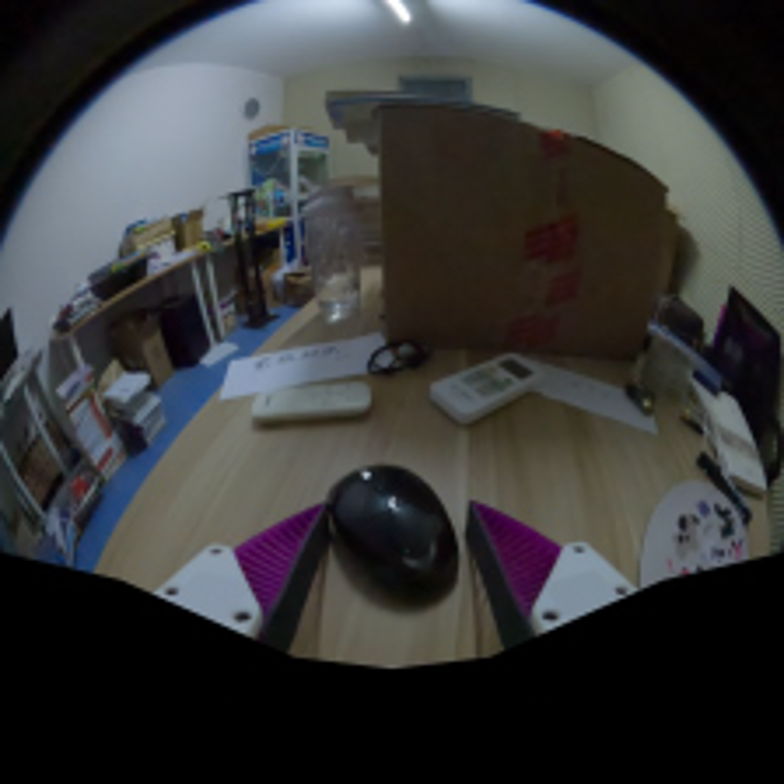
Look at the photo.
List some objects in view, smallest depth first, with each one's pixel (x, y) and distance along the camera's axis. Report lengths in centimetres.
- black computer mouse: [390, 519], 16.1 cm
- white remote control: [351, 397], 29.8 cm
- cardboard box: [498, 232], 30.0 cm
- white remote control: [488, 386], 30.1 cm
- white paper sheet: [593, 397], 31.0 cm
- black cable: [404, 355], 36.2 cm
- white paper sheet: [267, 372], 36.4 cm
- clear plastic bottle: [334, 246], 41.5 cm
- cardboard box: [138, 344], 140.9 cm
- cardboard box: [187, 229], 170.3 cm
- cardboard box: [299, 288], 248.1 cm
- white shelving unit: [285, 166], 248.8 cm

